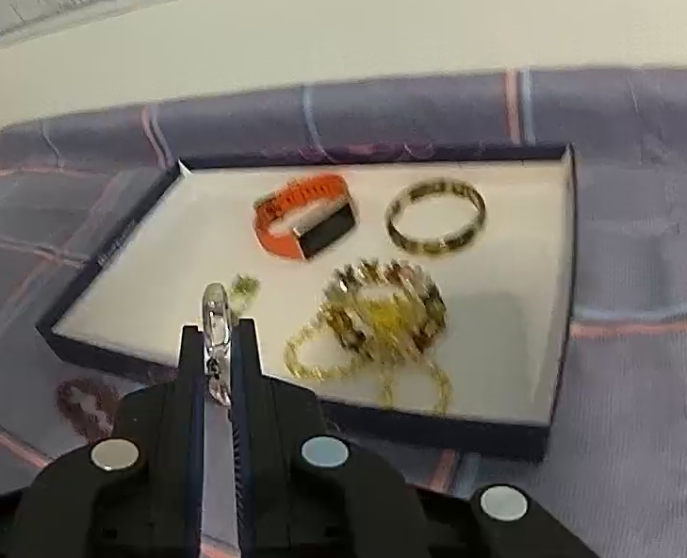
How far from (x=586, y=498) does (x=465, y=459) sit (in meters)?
0.057

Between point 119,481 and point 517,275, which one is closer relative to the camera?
point 119,481

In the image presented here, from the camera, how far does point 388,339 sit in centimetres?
28.2

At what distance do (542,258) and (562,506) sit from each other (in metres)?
0.141

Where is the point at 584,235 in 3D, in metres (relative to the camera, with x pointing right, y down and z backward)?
(0.139, -0.021, -0.310)

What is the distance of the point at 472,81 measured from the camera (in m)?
0.389

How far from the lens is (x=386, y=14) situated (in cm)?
38.9

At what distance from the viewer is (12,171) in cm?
62.2

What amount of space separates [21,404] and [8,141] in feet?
1.429

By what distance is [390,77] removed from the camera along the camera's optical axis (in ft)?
1.375

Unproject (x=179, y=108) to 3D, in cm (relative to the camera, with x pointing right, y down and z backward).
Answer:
(-14.7, -15.5, -49.4)

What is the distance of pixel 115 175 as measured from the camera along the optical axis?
496 millimetres

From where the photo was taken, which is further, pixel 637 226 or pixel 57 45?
pixel 57 45

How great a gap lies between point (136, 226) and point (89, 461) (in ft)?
1.153

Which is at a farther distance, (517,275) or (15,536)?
(517,275)

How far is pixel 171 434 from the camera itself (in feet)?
0.279

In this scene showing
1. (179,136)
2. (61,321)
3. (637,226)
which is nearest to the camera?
(637,226)

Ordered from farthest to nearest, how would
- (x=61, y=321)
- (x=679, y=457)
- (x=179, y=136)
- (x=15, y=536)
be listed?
(x=179, y=136)
(x=61, y=321)
(x=679, y=457)
(x=15, y=536)

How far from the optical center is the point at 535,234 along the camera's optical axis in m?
0.320

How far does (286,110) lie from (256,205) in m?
0.115

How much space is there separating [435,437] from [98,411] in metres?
0.188

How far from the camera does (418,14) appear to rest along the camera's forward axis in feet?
1.250

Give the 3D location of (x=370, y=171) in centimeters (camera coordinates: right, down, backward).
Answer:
(1.9, -7.0, -37.8)
